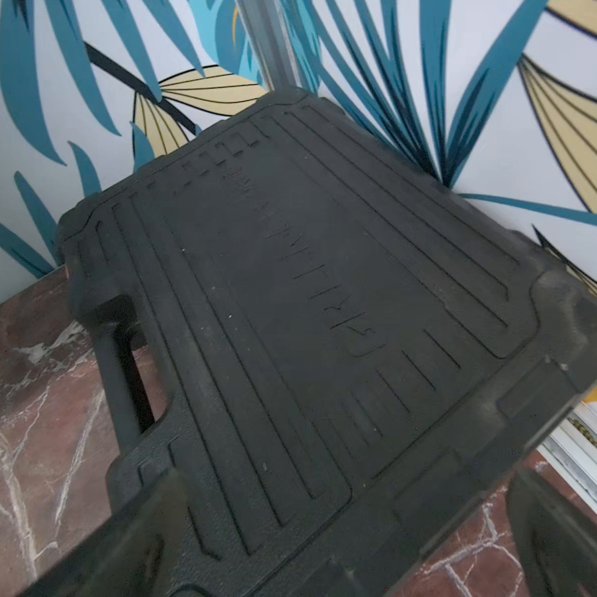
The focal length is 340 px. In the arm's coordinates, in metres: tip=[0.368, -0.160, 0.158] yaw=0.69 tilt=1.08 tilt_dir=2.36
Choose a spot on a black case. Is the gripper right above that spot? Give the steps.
Black case: at (377, 345)
Spot straight below the gripper: (373, 506)
Gap right in the image ≈ 0.006 m
Gap up in the image ≈ 0.073 m
Image right, in the arm's axes = (cos(yaw), sin(yaw)) = (cos(0.69), sin(0.69)) = (0.771, 0.637)
Image up, in the arm's axes = (-sin(yaw), cos(yaw)) = (-0.637, 0.771)
Move = gap right × image right + gap up × image up = 0.006 × (0.771, 0.637) + 0.073 × (-0.637, 0.771) = (-0.042, 0.060) m
Target = tip + move = (0.368, -0.160) + (-0.042, 0.060) = (0.326, -0.100) m
Length of the move = √((-0.042)² + 0.060²) = 0.073 m
Lined up (within 0.02 m)? 0.073 ≥ 0.02, so no
